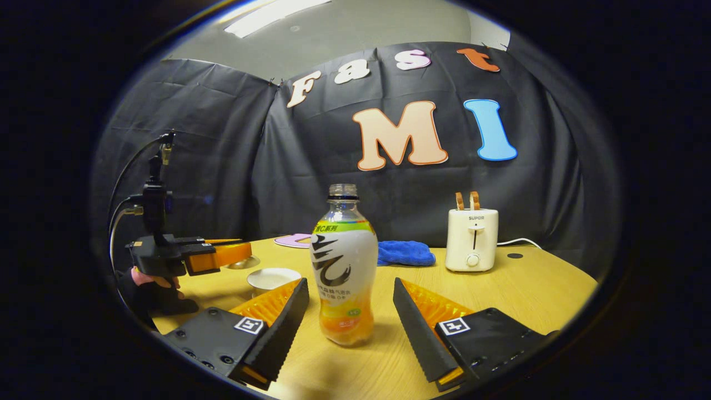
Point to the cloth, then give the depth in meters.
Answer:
[405,253], 0.574 meters

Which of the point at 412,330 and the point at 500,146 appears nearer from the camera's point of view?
the point at 412,330

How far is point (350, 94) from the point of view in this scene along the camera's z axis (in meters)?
0.967

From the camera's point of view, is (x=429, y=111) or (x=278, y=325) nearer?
(x=278, y=325)

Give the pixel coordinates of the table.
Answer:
(534, 289)

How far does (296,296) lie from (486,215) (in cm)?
48.5

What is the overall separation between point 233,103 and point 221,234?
1.252 metres

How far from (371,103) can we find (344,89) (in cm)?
29.9

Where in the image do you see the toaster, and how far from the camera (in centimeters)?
(471, 240), 40.5 centimeters

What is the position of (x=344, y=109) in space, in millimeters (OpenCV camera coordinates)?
(-72, -684, 981)

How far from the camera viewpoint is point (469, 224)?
413mm

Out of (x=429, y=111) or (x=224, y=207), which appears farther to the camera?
(x=224, y=207)

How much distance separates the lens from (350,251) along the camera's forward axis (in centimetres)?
15.4

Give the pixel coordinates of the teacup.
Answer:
(273, 279)

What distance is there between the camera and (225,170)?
106.2 cm

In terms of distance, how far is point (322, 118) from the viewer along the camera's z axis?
105.4 centimetres

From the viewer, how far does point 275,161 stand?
3.969 ft

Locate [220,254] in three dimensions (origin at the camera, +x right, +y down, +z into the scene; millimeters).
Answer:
(-235, 99, 231)

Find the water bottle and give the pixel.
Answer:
(343,273)

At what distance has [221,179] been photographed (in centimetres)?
103.6

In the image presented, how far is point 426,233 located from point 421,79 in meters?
1.008

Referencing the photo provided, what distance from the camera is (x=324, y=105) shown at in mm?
1058
